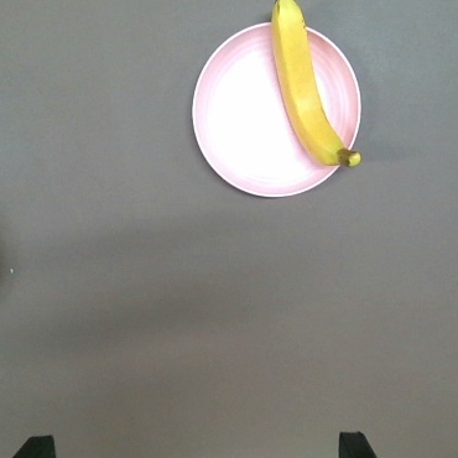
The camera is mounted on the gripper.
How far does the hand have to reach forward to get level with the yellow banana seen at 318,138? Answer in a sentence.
The gripper's remaining advance to be level with the yellow banana seen at 318,138 is 39.1 cm.
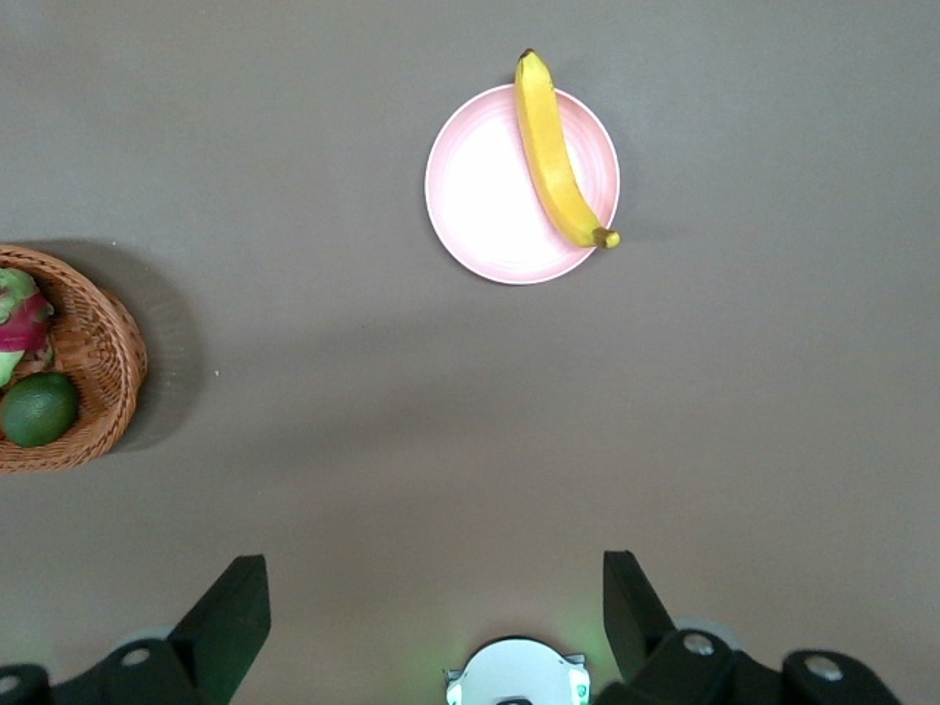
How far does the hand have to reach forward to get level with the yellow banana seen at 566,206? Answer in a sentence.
The gripper's remaining advance to be level with the yellow banana seen at 566,206 is 40.8 cm.
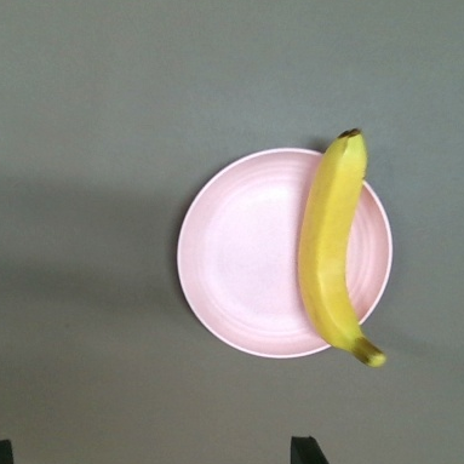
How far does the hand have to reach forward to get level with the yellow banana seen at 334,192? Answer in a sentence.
The gripper's remaining advance to be level with the yellow banana seen at 334,192 is 21.1 cm.
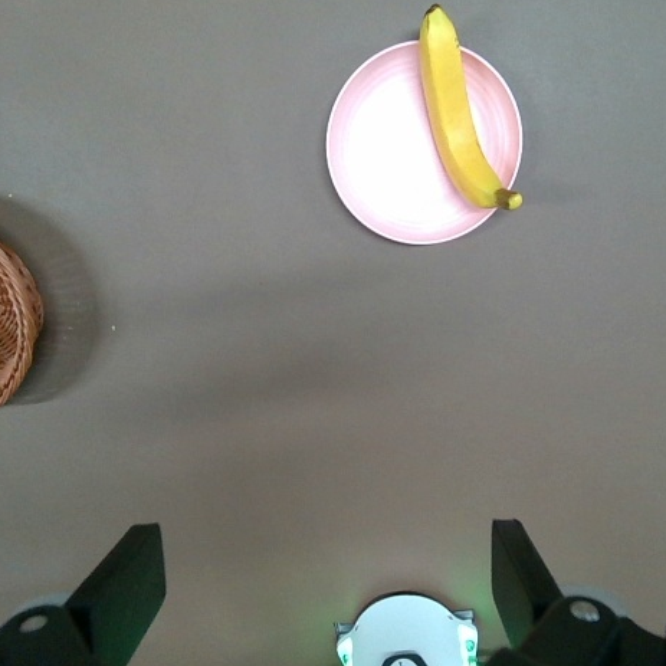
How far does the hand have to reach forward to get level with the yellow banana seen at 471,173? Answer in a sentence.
The gripper's remaining advance to be level with the yellow banana seen at 471,173 is 38.7 cm.
